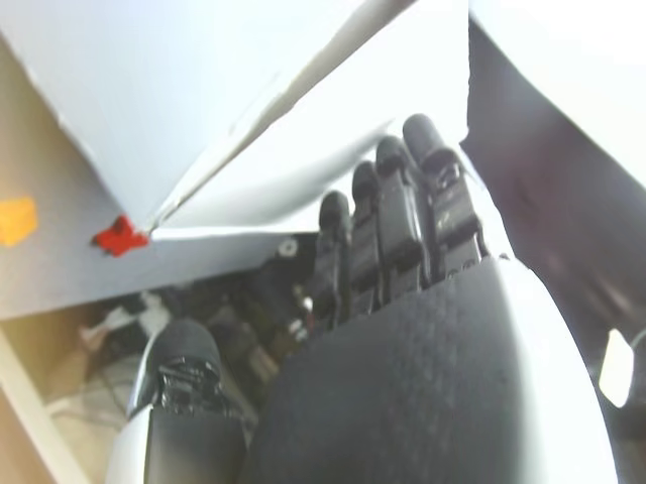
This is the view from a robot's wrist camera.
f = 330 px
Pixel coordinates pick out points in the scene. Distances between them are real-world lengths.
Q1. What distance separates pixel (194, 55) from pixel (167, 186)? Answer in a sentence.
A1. My estimate is 4.3 centimetres.

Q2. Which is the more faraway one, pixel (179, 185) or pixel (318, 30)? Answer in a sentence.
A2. I'd go with pixel (179, 185).

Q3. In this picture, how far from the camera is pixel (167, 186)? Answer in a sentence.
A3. It's about 11.4 centimetres away.

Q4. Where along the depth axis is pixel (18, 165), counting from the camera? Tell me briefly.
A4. About 24.2 centimetres.

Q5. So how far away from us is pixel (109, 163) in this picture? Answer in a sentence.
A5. That's 12.5 centimetres.

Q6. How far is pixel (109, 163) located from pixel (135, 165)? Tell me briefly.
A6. Somewhere around 1.5 centimetres.

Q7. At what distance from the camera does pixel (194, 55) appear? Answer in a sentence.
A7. I'd say 10.6 centimetres.

